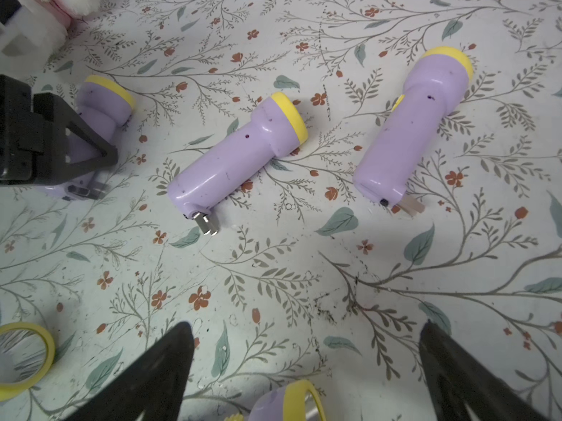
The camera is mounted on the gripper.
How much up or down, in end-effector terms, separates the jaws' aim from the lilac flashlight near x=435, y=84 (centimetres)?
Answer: The up/down move of the end effector in its own frame that lines it up with the lilac flashlight near x=435, y=84 is 8.0 cm up.
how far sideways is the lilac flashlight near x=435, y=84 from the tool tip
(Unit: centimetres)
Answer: The lateral offset of the lilac flashlight near x=435, y=84 from the gripper fingertips is 9.5 cm to the right.
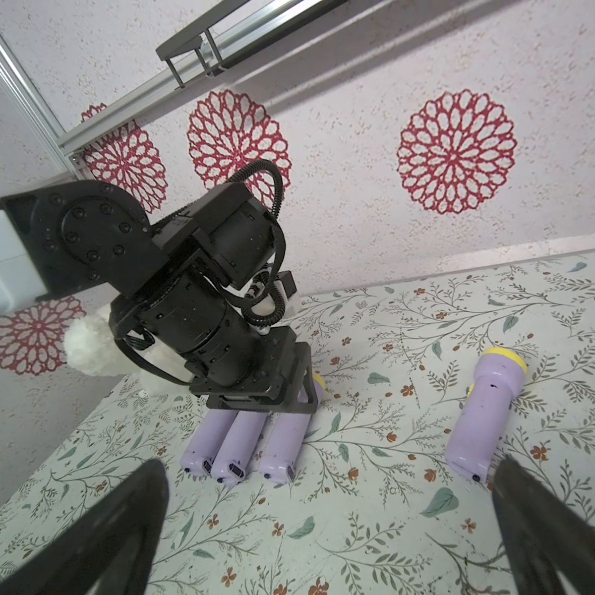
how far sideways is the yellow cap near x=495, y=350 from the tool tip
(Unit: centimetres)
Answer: The lateral offset of the yellow cap near x=495, y=350 from the gripper fingertips is 16.8 cm to the right.
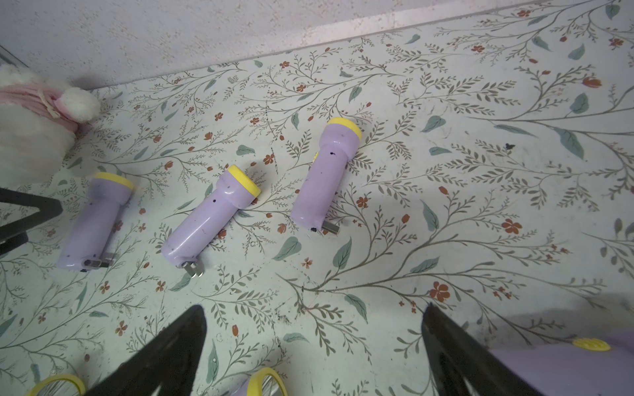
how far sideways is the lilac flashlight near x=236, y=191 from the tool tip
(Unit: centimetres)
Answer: The lateral offset of the lilac flashlight near x=236, y=191 from the gripper fingertips is 9.0 cm to the left.
